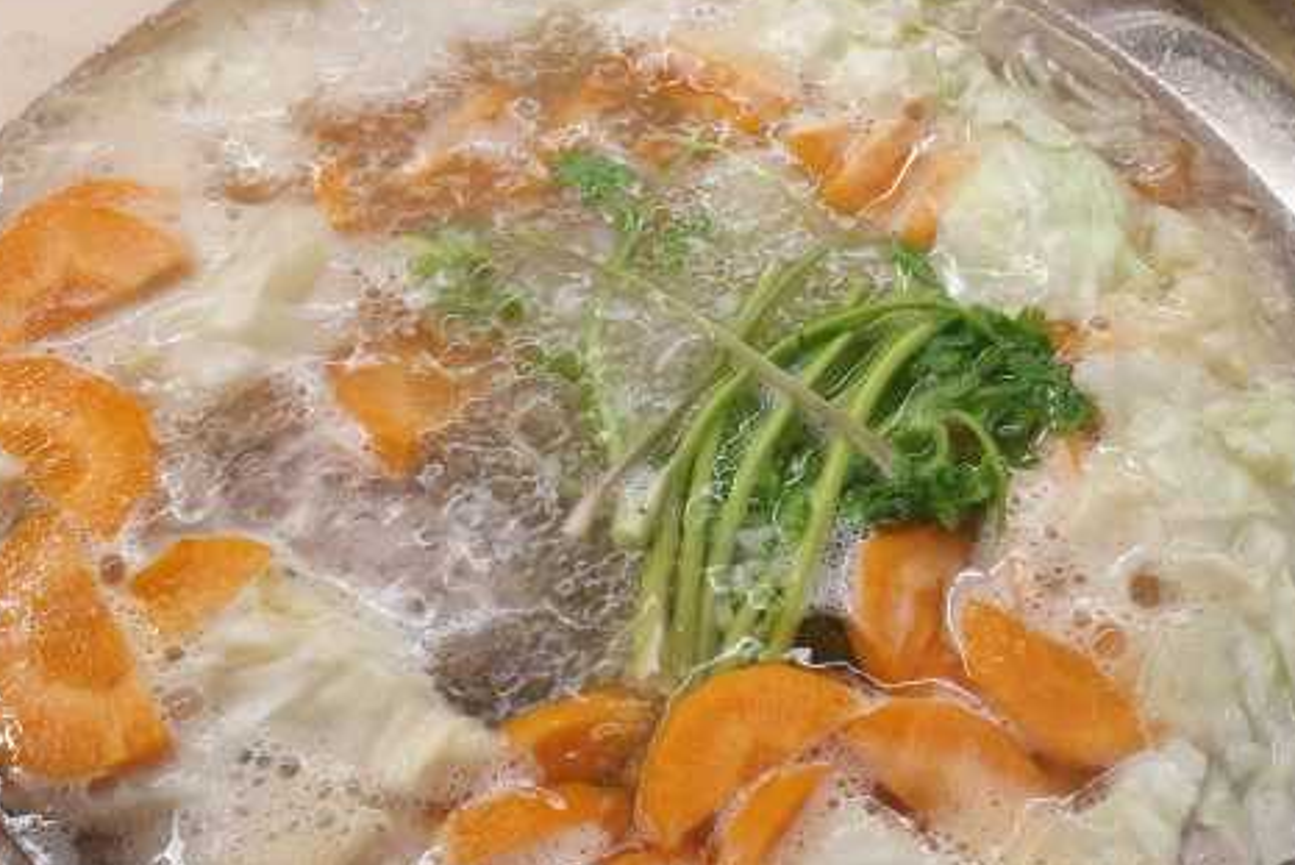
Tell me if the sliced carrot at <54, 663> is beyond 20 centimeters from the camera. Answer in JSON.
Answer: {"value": true}
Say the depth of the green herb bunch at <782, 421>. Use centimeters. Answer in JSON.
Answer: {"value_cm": 37.1}
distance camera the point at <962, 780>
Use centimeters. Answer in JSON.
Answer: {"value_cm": 34.0}
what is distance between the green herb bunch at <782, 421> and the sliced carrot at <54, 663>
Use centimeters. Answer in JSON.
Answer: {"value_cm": 11.3}
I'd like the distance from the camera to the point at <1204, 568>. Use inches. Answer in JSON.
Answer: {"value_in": 14.4}
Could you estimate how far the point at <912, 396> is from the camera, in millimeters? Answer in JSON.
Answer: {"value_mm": 376}
